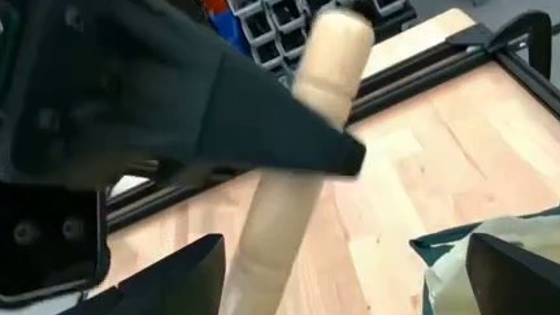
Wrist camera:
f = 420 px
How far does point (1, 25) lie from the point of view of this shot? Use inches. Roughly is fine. The camera sees point (1, 25) at a depth of 4 in.
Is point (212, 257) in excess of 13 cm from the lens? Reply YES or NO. NO
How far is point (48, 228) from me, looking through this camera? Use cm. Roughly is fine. The depth of point (48, 228) is 15 cm.
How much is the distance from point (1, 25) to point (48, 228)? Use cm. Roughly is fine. Straight-line distance, point (1, 25) to point (48, 228): 7 cm.
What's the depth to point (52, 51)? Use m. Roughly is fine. Point (52, 51) sits 0.10 m from the camera.
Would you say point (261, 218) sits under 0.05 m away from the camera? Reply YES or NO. NO
